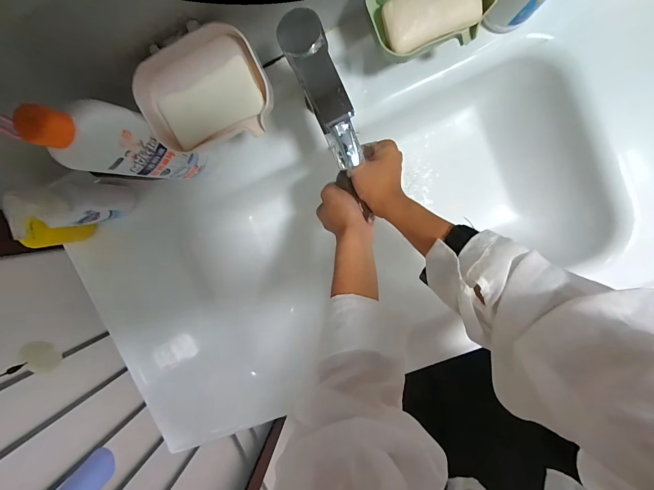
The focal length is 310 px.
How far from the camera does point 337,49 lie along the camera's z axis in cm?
42.1

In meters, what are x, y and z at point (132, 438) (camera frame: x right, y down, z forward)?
(-0.328, 0.327, 0.526)

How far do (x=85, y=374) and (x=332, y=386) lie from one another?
18.19 inches

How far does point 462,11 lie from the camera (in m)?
0.329

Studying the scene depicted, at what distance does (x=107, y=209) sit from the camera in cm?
46.6

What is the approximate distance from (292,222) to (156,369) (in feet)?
1.181

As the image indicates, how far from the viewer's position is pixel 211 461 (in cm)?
68.1

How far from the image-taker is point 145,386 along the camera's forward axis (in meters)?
0.551

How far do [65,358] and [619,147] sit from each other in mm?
1068

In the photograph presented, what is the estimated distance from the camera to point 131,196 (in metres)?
0.507

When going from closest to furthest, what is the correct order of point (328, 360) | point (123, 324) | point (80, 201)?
point (328, 360) < point (80, 201) < point (123, 324)

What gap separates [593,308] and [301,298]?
1.532 ft

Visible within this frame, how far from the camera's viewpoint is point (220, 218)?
0.575 meters

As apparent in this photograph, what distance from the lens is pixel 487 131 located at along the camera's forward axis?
0.539 meters

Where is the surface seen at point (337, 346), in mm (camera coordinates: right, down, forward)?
(11, 102, 314)

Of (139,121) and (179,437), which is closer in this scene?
(139,121)

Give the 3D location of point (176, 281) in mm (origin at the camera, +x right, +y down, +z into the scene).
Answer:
(-262, 63, 544)

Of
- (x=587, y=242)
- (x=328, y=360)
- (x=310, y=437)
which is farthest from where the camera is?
(x=587, y=242)

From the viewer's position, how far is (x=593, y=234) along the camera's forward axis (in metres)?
0.466

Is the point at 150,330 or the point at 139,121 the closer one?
the point at 139,121

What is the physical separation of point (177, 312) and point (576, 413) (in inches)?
21.80

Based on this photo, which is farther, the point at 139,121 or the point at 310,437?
the point at 139,121

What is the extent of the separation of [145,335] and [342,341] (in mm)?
403
